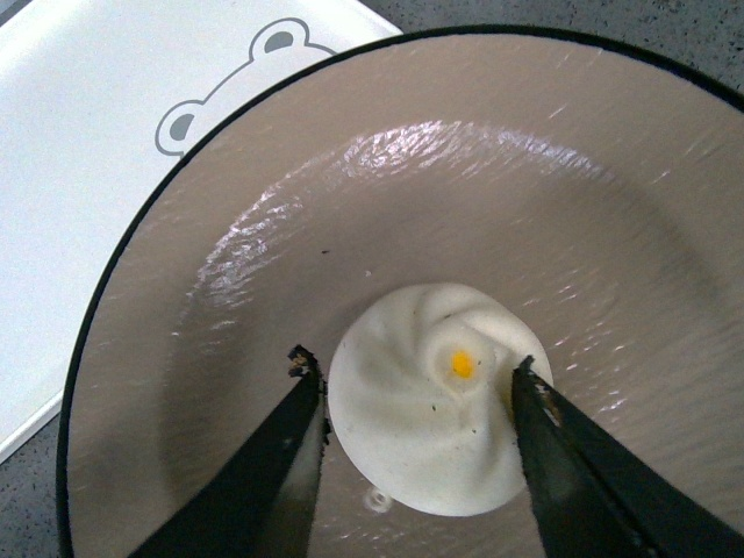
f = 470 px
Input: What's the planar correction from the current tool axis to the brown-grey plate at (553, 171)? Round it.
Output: right: 5 centimeters and up: 3 centimeters
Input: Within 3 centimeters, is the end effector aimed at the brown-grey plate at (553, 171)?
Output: no
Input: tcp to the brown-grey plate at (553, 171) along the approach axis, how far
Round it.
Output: 6 centimeters
